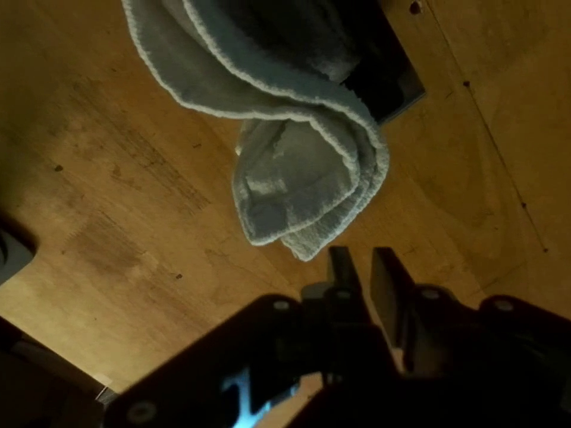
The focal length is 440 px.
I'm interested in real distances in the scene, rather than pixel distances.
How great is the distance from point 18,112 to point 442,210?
1.195ft

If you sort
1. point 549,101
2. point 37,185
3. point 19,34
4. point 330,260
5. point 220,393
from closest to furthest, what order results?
point 220,393 < point 330,260 < point 19,34 < point 37,185 < point 549,101

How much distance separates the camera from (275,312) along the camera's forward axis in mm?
115

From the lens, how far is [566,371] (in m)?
0.10

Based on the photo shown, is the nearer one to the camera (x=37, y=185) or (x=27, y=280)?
(x=37, y=185)

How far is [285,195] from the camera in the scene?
185mm

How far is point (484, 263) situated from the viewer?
44.9 cm

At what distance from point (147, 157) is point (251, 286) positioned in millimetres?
158

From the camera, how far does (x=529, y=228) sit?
435 millimetres

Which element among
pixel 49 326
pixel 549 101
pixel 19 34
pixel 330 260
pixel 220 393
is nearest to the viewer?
pixel 220 393

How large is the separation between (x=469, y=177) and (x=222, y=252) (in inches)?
9.30

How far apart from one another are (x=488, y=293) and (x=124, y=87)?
410mm

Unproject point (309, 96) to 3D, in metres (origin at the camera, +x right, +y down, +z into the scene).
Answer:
(0.009, -0.046, 0.172)

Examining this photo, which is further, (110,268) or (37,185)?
(110,268)

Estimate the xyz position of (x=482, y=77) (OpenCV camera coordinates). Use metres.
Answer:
(0.160, -0.111, 0.356)

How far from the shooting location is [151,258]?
39.6cm

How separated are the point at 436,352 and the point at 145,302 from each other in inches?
14.19

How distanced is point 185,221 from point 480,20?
287 mm

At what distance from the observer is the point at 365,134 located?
18.1 cm

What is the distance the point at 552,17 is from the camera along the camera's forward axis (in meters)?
0.34

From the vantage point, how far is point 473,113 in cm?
37.0

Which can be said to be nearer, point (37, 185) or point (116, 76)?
point (116, 76)

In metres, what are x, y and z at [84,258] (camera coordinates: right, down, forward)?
(-0.178, 0.039, 0.387)
